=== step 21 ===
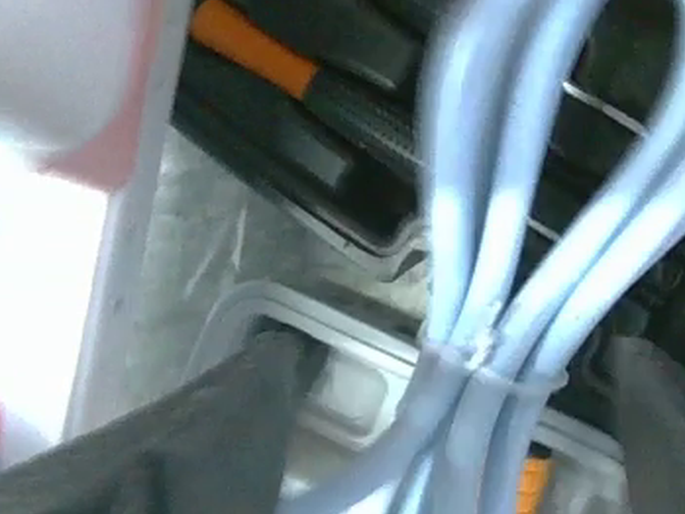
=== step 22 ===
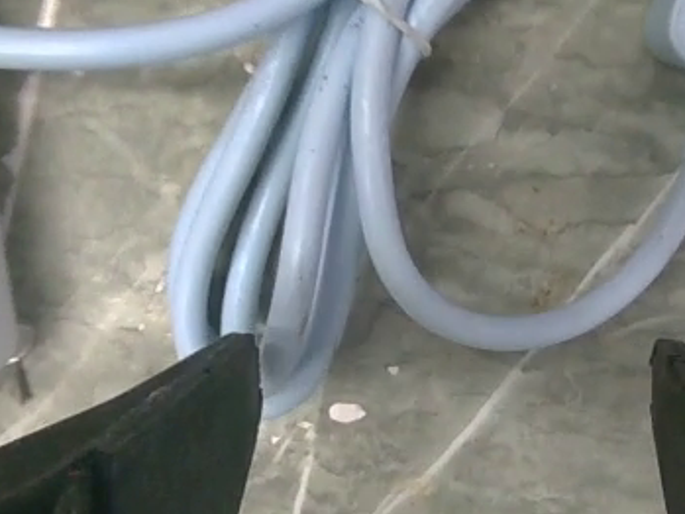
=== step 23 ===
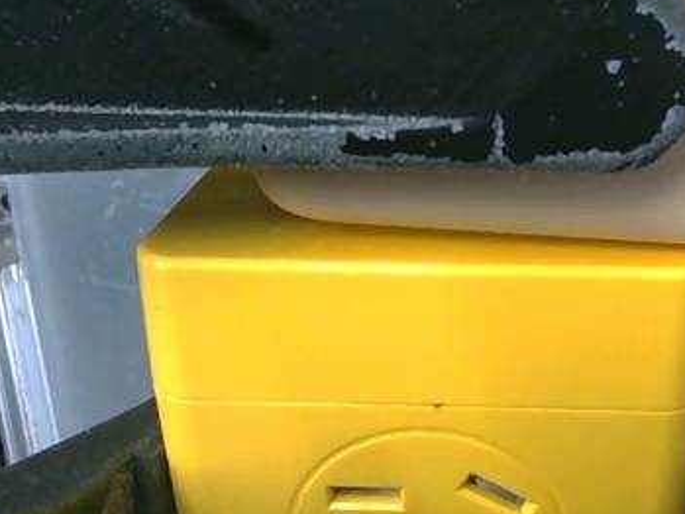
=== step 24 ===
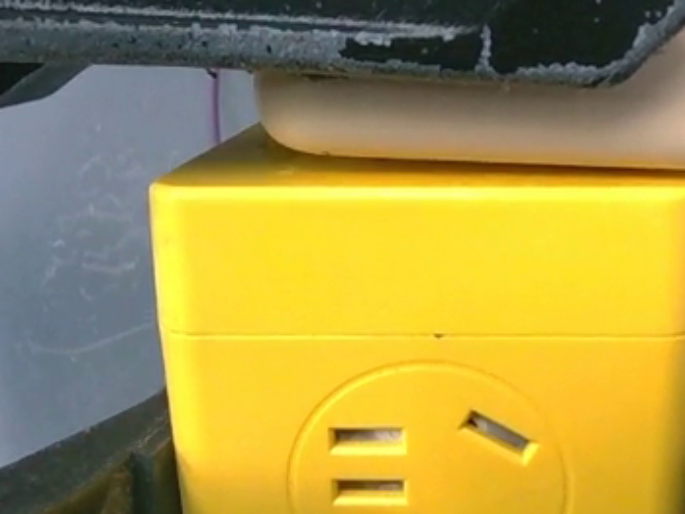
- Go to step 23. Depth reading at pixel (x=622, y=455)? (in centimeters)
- About 8.4 centimetres
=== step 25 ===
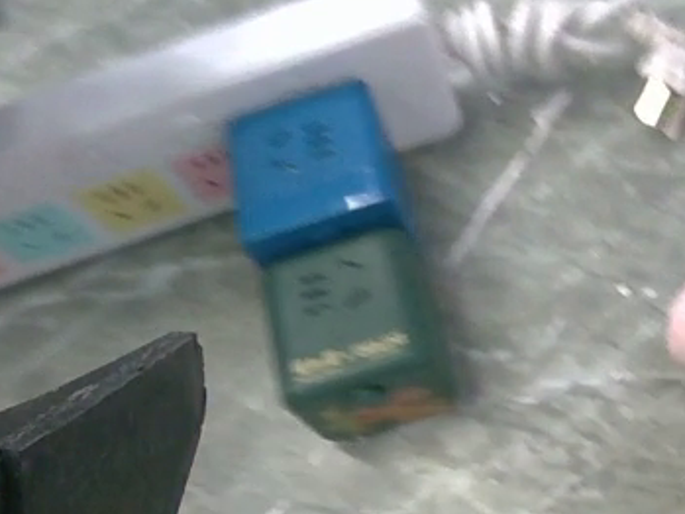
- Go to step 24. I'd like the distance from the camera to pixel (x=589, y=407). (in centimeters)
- About 8.8 centimetres
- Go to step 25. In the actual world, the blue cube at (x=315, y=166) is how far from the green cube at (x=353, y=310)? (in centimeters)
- About 5.6 centimetres
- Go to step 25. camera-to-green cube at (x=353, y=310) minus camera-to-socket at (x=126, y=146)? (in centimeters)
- About -5.0 centimetres
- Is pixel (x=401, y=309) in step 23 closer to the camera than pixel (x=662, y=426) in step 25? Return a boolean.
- True
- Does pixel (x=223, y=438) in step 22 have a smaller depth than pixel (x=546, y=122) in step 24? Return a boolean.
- False
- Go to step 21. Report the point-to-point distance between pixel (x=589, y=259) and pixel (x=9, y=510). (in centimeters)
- About 9.7 centimetres
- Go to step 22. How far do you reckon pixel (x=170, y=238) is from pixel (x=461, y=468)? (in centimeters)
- About 8.8 centimetres
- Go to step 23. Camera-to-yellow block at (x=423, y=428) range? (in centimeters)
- About 8.7 centimetres
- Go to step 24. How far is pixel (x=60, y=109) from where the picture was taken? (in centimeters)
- About 60.4 centimetres
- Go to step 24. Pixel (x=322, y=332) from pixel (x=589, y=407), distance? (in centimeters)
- About 2.9 centimetres
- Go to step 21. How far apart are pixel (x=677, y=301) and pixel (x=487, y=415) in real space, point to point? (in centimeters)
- About 6.5 centimetres
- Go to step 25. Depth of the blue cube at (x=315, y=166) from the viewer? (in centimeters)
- About 31.3 centimetres
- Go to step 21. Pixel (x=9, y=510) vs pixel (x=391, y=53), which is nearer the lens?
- Pixel (x=9, y=510)
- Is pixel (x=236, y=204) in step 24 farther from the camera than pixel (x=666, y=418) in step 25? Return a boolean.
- False
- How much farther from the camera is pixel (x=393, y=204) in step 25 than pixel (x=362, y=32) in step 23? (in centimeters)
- 23.8 centimetres
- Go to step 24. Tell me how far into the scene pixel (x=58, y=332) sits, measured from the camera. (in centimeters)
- About 60.6 centimetres
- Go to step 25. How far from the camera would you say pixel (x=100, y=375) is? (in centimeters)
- About 12.9 centimetres
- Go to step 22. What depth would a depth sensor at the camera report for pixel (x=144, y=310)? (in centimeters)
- About 20.5 centimetres
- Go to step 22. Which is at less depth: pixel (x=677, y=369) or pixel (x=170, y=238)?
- Pixel (x=677, y=369)
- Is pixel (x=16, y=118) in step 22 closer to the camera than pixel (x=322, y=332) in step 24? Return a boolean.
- False
